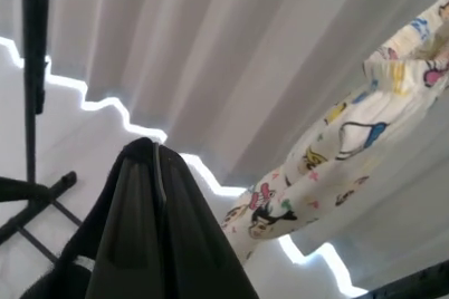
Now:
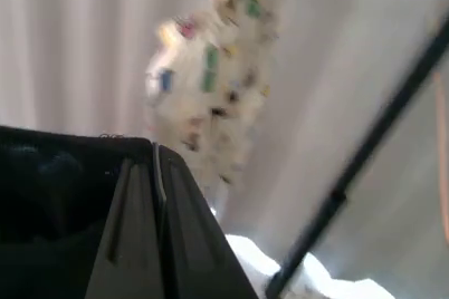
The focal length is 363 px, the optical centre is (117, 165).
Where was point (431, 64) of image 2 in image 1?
out of view
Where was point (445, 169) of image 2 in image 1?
out of view
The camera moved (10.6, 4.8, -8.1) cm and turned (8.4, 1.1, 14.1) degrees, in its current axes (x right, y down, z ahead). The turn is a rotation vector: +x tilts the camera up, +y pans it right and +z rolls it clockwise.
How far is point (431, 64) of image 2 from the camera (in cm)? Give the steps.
In image 1: out of view, so can't triangulate
Estimated depth ≈ 38.1 cm
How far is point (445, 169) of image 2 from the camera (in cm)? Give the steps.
In image 1: out of view, so can't triangulate
Estimated depth ≈ 76.4 cm
